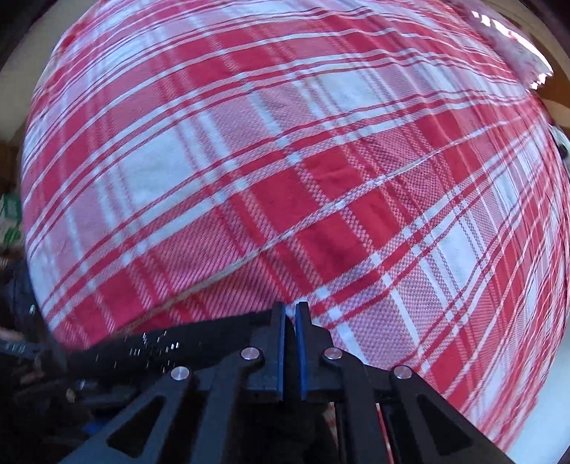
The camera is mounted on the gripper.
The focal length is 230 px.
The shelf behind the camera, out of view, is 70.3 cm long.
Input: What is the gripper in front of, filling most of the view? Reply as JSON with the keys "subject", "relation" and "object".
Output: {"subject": "gripper", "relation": "in front of", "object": "checked cloth"}
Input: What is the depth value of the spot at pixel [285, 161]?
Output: 5.4 inches.
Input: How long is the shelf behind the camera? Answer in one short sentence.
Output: The shelf behind the camera is 70.3 cm long.
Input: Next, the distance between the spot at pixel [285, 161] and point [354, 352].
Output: Roughly 4.7 inches.
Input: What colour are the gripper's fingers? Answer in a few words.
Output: Black
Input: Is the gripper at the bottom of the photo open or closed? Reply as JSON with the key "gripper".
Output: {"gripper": "closed"}
